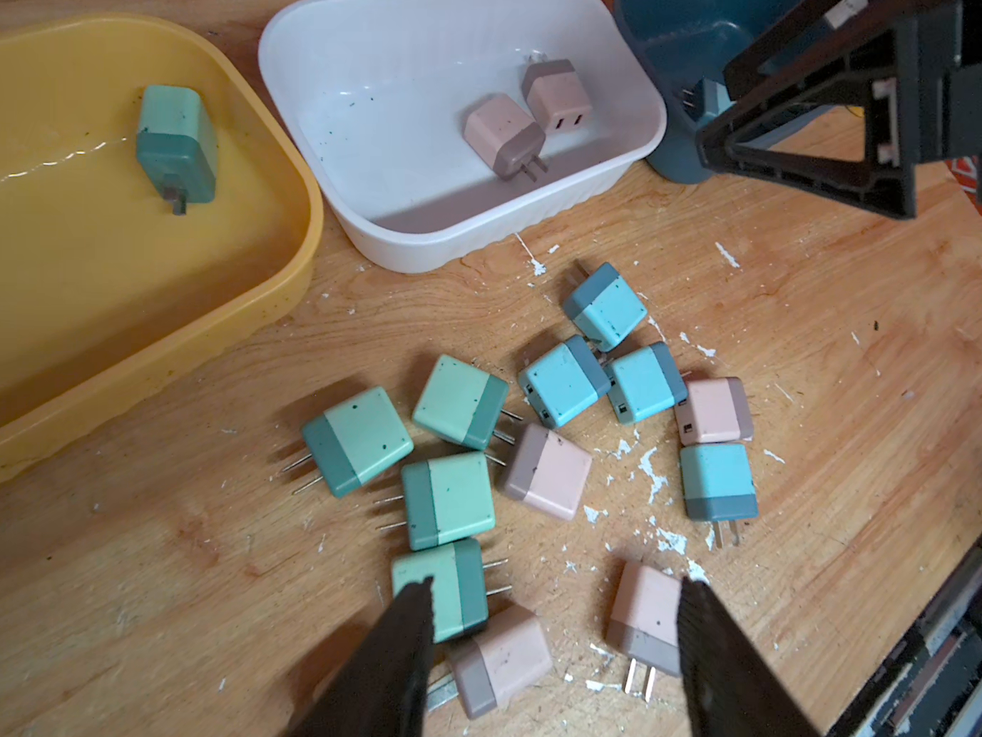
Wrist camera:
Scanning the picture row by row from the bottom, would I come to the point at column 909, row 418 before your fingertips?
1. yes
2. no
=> 2
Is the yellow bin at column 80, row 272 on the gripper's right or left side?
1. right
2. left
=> 2
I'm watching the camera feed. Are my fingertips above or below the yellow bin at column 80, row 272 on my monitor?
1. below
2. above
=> 1
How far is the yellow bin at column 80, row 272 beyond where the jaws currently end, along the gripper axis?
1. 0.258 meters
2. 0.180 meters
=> 2
